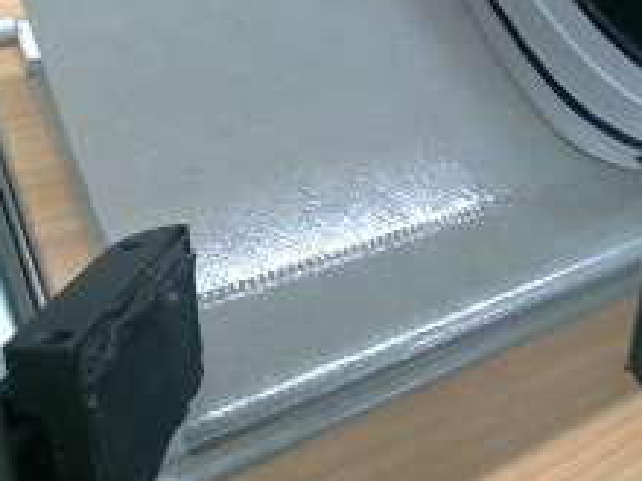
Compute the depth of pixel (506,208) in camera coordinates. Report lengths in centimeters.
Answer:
About 15.6 centimeters.
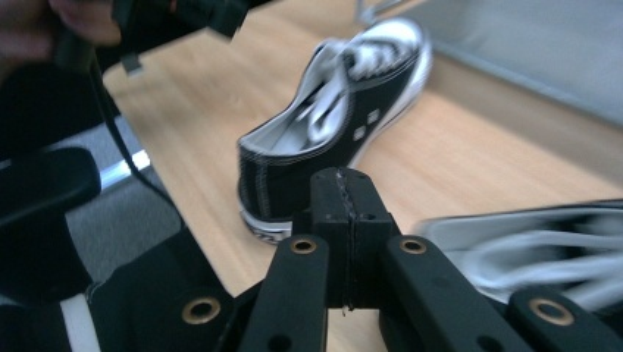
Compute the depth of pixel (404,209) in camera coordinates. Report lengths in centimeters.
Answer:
About 22.0 centimeters.
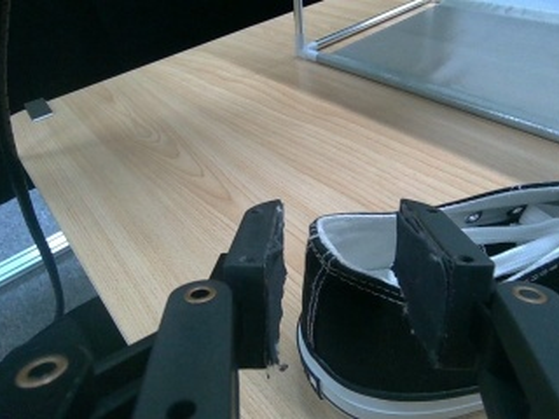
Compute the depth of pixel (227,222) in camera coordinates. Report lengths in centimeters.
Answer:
About 25.6 centimeters.
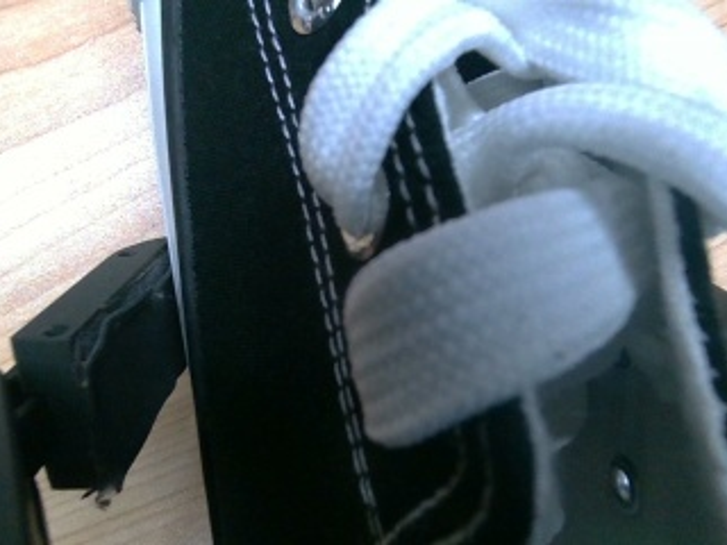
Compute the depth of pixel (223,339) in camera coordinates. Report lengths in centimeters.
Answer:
About 8.1 centimeters.
